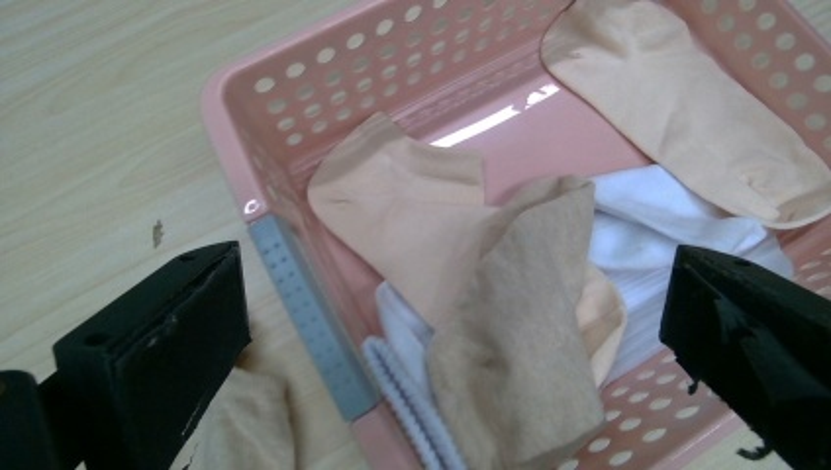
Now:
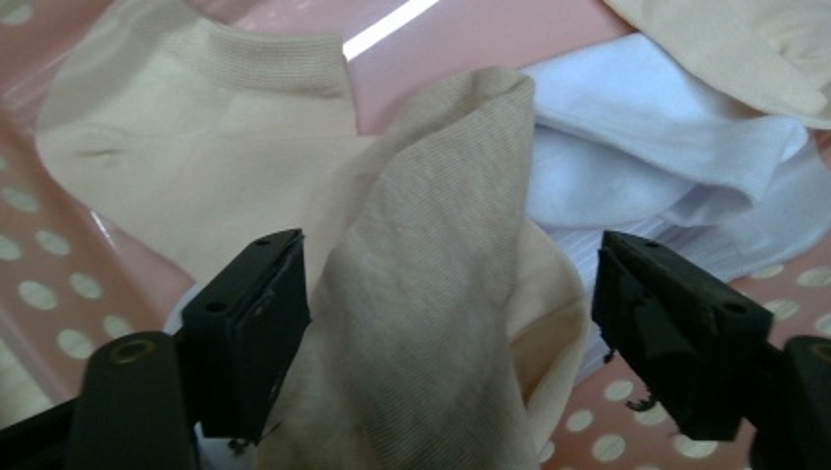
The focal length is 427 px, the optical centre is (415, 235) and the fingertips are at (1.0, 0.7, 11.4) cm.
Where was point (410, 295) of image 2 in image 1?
[529, 281]
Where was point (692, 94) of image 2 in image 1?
[691, 202]
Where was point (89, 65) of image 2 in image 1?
[342, 155]
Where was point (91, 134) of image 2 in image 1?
[336, 190]
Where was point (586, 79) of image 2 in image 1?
[625, 187]
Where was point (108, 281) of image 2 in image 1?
[336, 273]
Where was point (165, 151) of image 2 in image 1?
[374, 204]
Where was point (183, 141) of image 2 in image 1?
[385, 199]
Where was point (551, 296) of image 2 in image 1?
[603, 306]
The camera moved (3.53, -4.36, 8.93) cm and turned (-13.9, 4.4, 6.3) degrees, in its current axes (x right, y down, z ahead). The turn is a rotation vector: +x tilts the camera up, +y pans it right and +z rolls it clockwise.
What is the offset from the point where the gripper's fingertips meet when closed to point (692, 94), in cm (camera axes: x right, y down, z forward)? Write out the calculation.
Same point in image 1: (691, 202)
Lens distortion: small
Corrected for the turn = (691, 202) rotated by (13.9, -4.4, -6.3) degrees = (650, 68)
Parallax in x = 650 - 692 = -42 px
Pixels from centre = 650 - 415 = 235 px
Depth = (focal length * move right - pixels from centre * move ahead) / parallax = (427 * 3.53 - 235 * 8.93) / (-42) = (1507.31 - 2098.55) / (-42) = -591.24 / (-42) = 14.1 cm
Right of the camera = (x - centre x) * depth / focal length = (692 - 415) * 14.1 / 427 = 9.1 cm
Down from the camera = (y - centre y) * depth / focal length = (94 - 235) * 14.1 / 427 = -4.7 cm
From the fingertips = (right, down, depth) - fingertips = (9.1, -4.7, 14.1) - (1.0, 0.7, 11.4) = (8.1, -5.4, 2.7) cm
Between the fingers? no
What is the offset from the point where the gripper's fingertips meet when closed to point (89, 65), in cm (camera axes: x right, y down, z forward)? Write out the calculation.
Same point in image 1: (342, 155)
Lens distortion: small
Corrected for the turn = (342, 155) rotated by (13.9, -4.4, -6.3) degrees = (285, 50)
Parallax in x = 285 - 89 = 196 px
Pixels from centre = 285 - 415 = -130 px
Depth = (focal length * move right - pixels from centre * move ahead) / parallax = (427 * 3.53 - (-130) * 8.93) / 196 = (1507.31 - (-1160.9)) / 196 = 2668.21 / 196 = 13.6 cm
Right of the camera = (x - centre x) * depth / focal length = (89 - 415) * 13.6 / 427 = -10.4 cm
Down from the camera = (y - centre y) * depth / focal length = (65 - 235) * 13.6 / 427 = -5.4 cm
From the fingertips = (right, down, depth) - fingertips = (-10.4, -5.4, 13.6) - (1.0, 0.7, 11.4) = (-11.4, -6.1, 2.2) cm
Between the fingers? no
